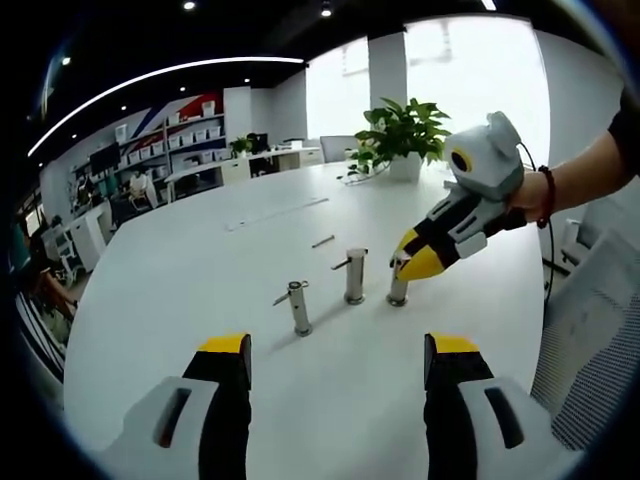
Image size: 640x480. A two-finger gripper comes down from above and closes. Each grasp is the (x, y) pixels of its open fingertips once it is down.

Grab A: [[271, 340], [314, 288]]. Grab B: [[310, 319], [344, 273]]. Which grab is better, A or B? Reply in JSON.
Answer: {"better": "A", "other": "blocked"}

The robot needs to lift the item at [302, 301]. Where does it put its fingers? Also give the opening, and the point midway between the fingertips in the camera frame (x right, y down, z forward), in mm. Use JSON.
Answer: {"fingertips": [[287, 331], [305, 295]], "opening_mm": 48, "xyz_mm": [-34, 64, 189]}

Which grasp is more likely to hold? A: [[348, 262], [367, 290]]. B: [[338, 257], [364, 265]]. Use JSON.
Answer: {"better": "A", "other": "finger_hits_object"}

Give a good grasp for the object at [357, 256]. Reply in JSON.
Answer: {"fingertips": [[338, 273], [367, 283]]}

